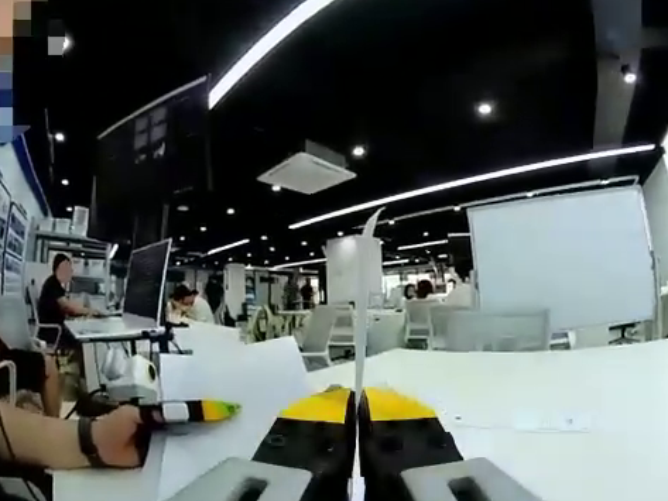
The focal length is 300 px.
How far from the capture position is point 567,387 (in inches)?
17.21

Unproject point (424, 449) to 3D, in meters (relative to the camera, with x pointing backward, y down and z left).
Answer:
(-0.067, 0.056, -0.024)

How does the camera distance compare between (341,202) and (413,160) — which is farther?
(341,202)

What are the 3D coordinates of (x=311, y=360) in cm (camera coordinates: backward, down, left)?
(-229.7, 89.2, 19.3)

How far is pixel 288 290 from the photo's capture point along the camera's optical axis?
5089 millimetres

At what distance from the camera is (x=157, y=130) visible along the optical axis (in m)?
0.741

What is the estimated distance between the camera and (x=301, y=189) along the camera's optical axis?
397.0 cm

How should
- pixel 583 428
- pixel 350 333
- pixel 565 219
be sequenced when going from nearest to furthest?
pixel 583 428
pixel 565 219
pixel 350 333

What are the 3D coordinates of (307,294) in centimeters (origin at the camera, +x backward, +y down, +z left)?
(-488.3, 72.3, 44.8)

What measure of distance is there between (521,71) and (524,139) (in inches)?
50.46

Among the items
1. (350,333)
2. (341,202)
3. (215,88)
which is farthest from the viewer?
(341,202)

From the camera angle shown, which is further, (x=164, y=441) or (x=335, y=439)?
(x=164, y=441)

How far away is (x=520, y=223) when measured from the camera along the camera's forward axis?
1.116 meters

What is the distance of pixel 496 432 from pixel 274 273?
514.1cm

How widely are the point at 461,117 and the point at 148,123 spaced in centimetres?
321.6

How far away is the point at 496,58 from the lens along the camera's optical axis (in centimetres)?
201.2

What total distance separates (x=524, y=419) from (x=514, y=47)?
2.855 m

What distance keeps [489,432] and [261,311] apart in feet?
8.289

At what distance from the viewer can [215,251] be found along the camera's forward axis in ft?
17.418

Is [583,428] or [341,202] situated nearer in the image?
[583,428]

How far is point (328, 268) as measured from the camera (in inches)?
203.99

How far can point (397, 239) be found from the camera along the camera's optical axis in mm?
5344

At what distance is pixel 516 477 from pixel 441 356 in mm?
795
